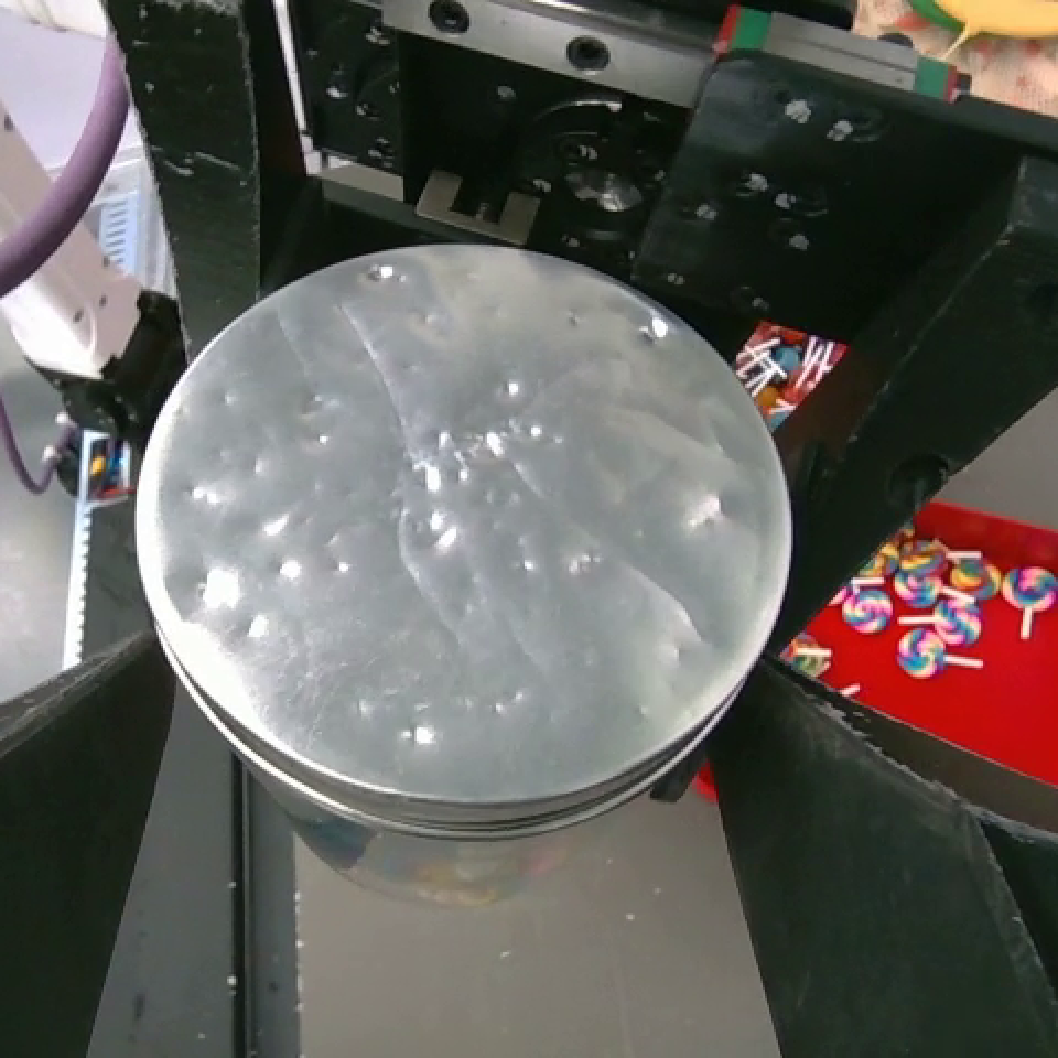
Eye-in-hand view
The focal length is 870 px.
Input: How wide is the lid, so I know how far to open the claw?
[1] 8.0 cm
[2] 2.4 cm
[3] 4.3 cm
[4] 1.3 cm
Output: [1]
